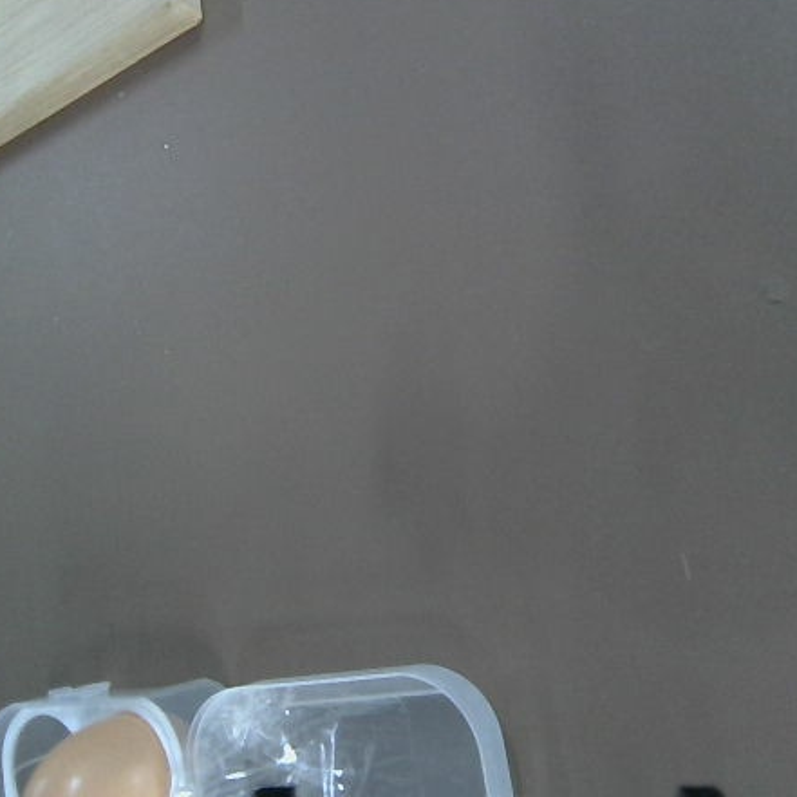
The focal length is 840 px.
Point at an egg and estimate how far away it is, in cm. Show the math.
Position in the image: (114, 759)
Edges: (49, 755), (165, 755)
Size in the image = 165 - 49 = 116 px
Physical size ≈ 3.6 cm
Distance from the camera = focal length * physical size / size in the image = 840 * 3.6 / 116 = 26.1 cm
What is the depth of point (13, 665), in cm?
36.4
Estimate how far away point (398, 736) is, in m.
0.260
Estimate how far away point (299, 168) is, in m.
0.303
